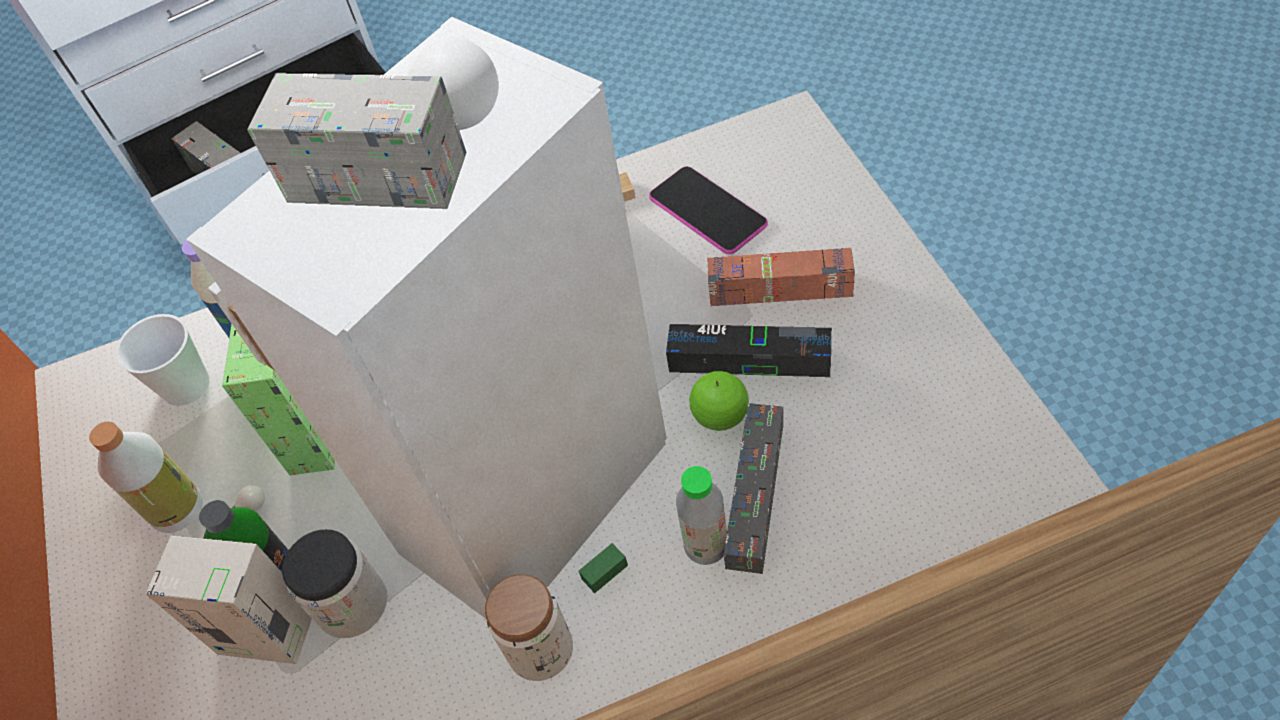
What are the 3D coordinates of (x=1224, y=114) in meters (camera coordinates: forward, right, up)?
(2.519, 1.337, 0.562)

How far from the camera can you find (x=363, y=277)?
2.462ft

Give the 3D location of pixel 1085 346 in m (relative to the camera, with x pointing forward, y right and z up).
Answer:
(2.202, 0.891, 0.027)

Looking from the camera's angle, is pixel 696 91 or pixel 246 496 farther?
pixel 696 91

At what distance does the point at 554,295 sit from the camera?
36.00 inches

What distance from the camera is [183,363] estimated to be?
131.5 cm

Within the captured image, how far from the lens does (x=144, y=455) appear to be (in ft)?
3.860

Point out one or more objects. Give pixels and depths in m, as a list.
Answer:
- cup [156, 350]: 1.368 m
- bottle [146, 477]: 1.181 m

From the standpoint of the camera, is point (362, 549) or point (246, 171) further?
point (246, 171)

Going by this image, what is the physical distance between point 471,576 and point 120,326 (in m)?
1.837

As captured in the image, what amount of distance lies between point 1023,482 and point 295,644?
0.789m

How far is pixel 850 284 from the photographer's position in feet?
4.357

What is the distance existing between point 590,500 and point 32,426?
0.730 metres

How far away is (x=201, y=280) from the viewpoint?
1295 mm

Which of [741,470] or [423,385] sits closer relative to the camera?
[423,385]

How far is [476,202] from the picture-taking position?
0.780 m

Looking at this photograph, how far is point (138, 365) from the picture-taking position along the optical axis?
52.97 inches

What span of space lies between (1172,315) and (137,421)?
75.12 inches
